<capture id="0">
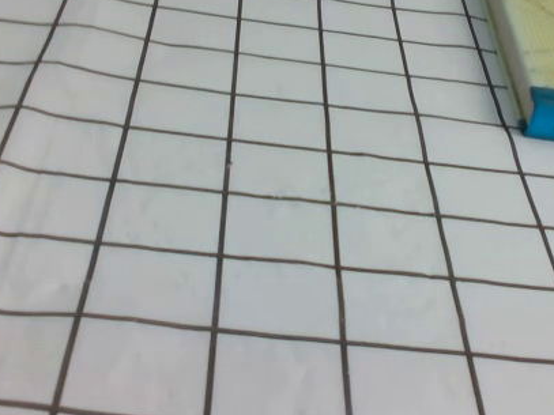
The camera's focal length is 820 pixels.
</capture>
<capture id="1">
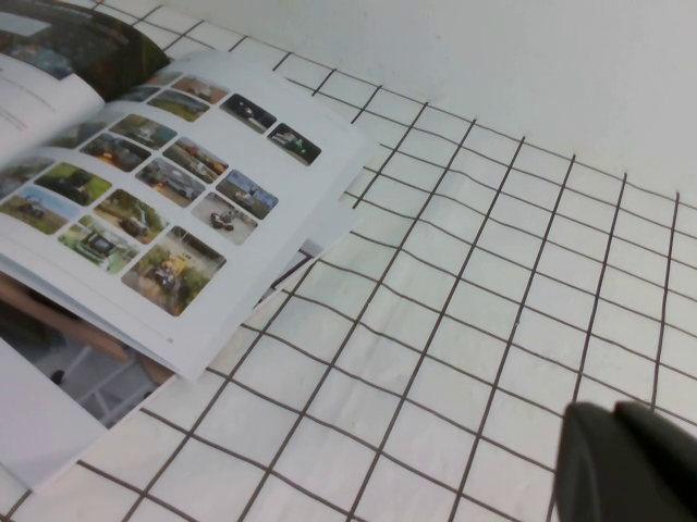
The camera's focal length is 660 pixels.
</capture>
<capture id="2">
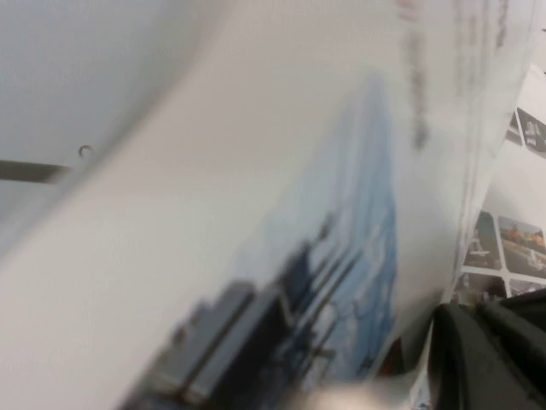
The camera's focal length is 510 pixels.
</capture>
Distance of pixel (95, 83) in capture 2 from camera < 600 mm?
Yes

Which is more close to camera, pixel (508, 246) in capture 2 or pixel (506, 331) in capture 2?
Pixel (506, 331) in capture 2

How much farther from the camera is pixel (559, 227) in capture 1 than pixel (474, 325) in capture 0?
213 mm

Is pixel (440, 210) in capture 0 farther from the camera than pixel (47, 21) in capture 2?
Yes

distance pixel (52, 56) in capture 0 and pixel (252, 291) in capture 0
182 mm

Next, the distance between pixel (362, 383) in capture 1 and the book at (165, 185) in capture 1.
188 mm

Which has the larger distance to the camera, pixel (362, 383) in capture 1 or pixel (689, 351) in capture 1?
Pixel (689, 351) in capture 1

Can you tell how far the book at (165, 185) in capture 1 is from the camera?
447 mm

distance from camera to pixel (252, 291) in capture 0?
326 mm

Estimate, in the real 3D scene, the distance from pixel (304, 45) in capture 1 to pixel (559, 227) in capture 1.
306 mm

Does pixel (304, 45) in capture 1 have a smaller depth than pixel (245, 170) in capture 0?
No

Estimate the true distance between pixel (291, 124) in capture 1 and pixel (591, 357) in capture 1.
291 mm

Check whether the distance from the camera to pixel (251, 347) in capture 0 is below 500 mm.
Yes

